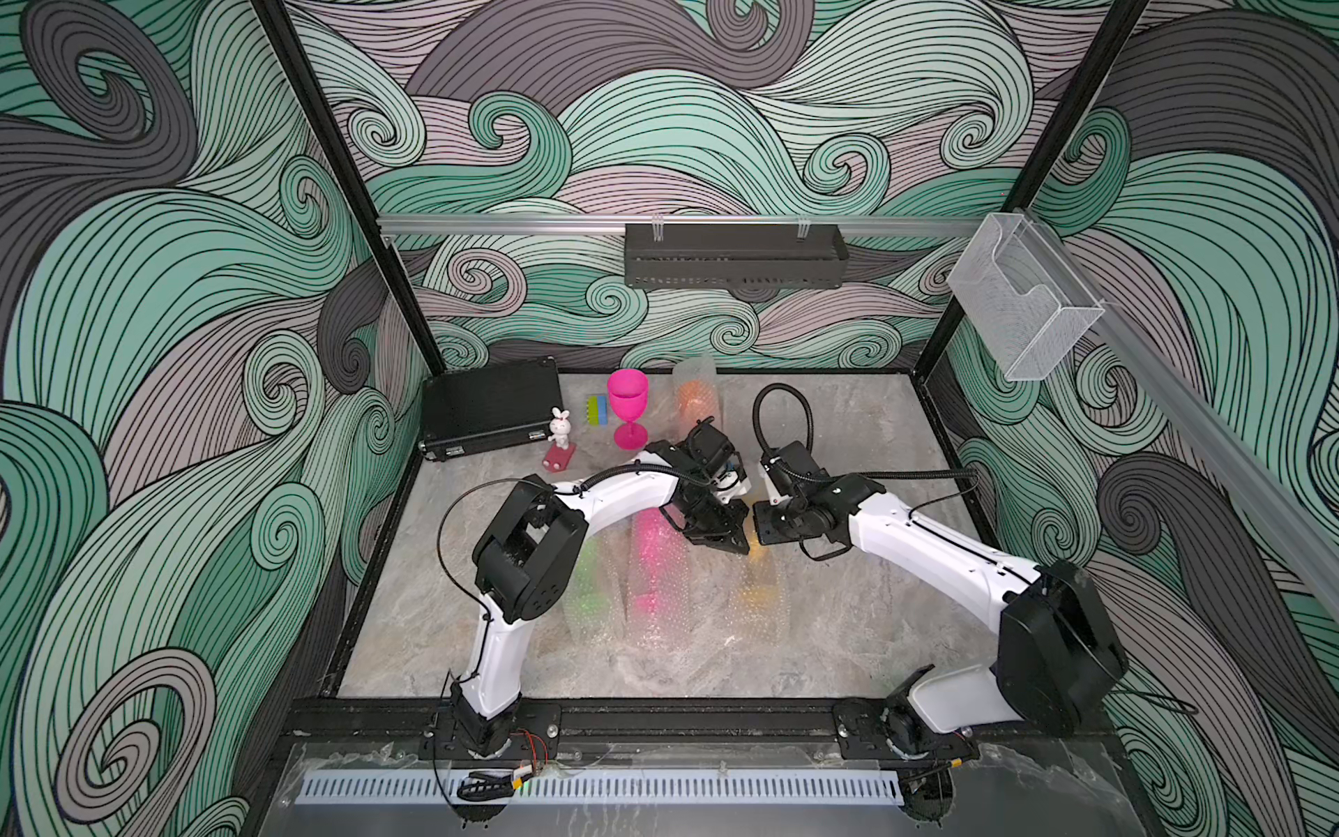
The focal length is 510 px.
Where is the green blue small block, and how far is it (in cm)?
(595, 408), 114.5 cm
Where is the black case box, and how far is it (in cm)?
(517, 402), 117.7 cm
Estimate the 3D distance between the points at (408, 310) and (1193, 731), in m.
1.452
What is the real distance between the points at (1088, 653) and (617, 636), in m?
0.620
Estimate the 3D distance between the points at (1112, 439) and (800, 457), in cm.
50.0
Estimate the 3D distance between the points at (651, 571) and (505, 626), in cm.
32.7
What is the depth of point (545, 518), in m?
0.561
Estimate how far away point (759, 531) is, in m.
0.768
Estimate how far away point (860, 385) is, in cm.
121.3
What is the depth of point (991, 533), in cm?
101.1
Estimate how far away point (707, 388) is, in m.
1.088
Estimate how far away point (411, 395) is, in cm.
115.2
